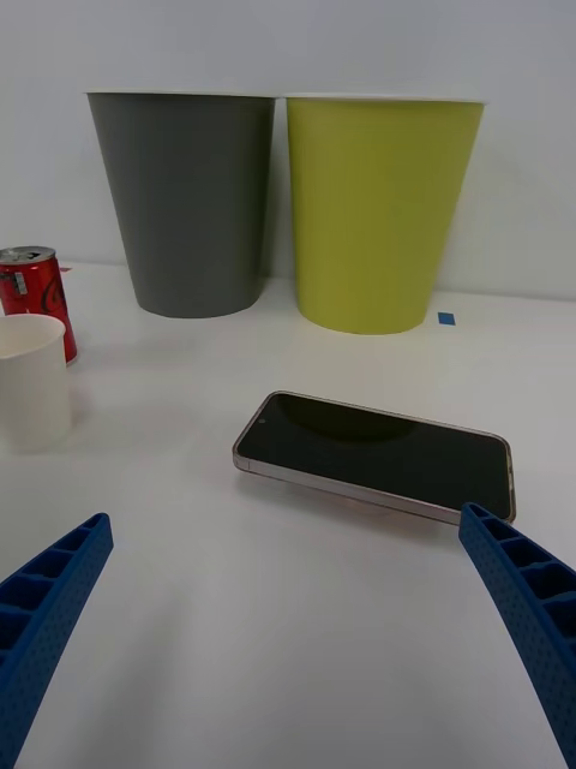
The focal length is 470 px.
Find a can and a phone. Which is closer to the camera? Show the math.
Can: at (35, 298), depth ≈ 39.8 cm
Phone: at (375, 453), depth ≈ 28.5 cm
Compare the depths: 28.5 < 39.8
Closer: phone
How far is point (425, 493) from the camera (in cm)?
25.7
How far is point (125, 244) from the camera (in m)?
0.538
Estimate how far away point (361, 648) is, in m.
0.221
